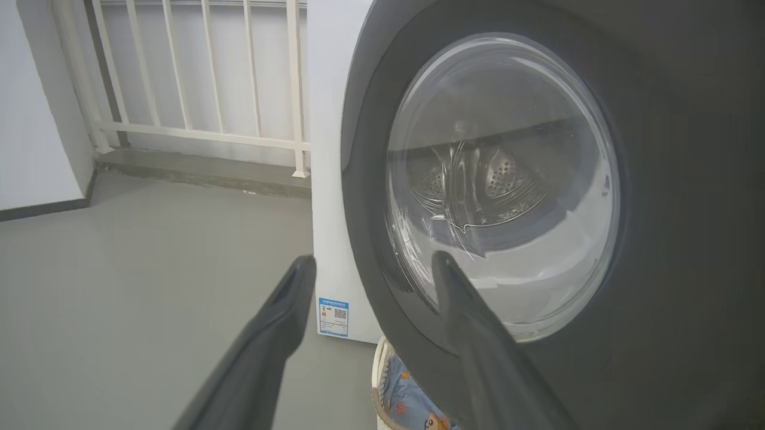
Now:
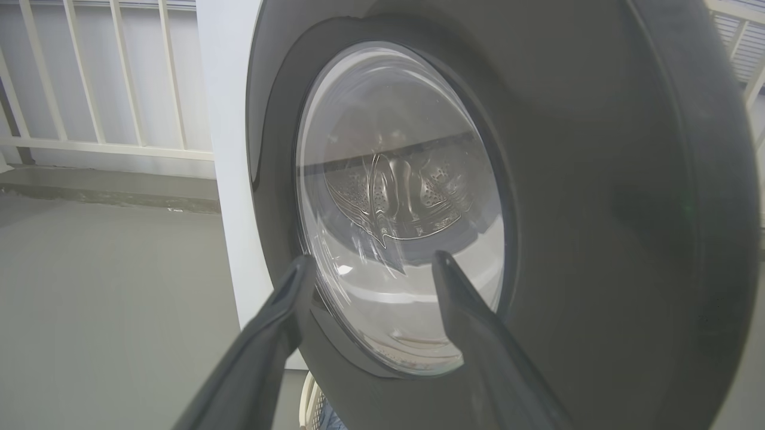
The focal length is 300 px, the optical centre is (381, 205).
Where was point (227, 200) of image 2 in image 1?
[317, 181]
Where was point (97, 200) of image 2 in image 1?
[182, 181]
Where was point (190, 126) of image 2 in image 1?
[266, 116]
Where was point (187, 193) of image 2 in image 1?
[259, 177]
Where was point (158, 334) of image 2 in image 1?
[239, 300]
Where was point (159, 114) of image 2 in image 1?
[239, 104]
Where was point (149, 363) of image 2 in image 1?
[232, 324]
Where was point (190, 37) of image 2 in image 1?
[270, 33]
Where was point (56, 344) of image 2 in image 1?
[154, 302]
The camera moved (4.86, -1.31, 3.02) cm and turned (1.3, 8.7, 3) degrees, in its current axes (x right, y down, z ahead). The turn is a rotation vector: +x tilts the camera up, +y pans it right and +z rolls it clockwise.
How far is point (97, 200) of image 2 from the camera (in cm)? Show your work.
In image 1: (182, 181)
Lens distortion: too large to triangulate
Depth by eye ≈ 116.6 cm
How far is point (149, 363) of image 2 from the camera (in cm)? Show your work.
In image 1: (232, 324)
Lens distortion: too large to triangulate
Depth by eye ≈ 60.5 cm
